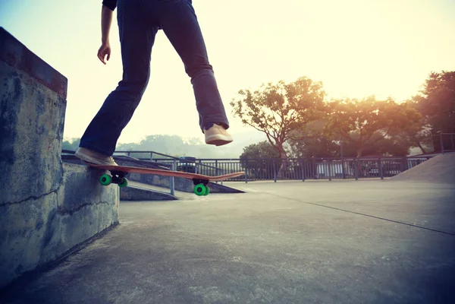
Q1. Quick one: depth of the white sneaker at (94, 157)? (in centimetres)
A1. 121cm

Q2. Say the depth of the skateboard at (192, 176). (in centimetres)
A2. 130cm

Q3. Longest visible extent of the skateboard at (192, 176)? (in centimetres)
A3. 78cm

